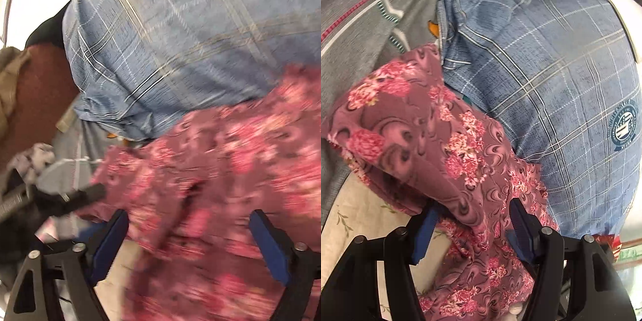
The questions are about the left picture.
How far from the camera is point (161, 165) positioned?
21.6cm

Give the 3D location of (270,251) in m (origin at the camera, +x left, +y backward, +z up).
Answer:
(-0.054, -0.068, -0.048)

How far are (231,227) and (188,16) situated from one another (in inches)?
10.36

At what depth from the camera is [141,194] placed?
0.214m

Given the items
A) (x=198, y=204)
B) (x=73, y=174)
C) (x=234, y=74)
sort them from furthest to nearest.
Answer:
(x=73, y=174) → (x=234, y=74) → (x=198, y=204)

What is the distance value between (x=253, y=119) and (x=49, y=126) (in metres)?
0.523

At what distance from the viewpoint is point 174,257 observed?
0.143 metres

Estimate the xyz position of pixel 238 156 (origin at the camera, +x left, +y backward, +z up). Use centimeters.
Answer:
(-7.4, -15.6, 0.4)

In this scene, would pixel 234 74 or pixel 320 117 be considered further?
pixel 234 74

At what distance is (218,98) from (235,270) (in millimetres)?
222

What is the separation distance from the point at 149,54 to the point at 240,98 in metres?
0.165

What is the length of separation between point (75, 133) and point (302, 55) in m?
0.476

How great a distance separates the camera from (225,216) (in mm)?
134

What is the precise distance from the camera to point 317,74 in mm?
125

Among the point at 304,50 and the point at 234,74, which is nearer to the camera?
the point at 304,50

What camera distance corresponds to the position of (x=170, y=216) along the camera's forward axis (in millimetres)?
165

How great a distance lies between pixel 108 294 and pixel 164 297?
0.096 metres

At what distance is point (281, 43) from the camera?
0.136 m

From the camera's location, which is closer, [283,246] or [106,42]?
[283,246]

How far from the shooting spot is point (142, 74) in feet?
0.936

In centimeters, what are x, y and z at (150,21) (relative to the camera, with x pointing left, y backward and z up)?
(2.5, -21.2, 21.9)

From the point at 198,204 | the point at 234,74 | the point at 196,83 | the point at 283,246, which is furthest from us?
the point at 196,83

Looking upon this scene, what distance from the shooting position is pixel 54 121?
453 mm
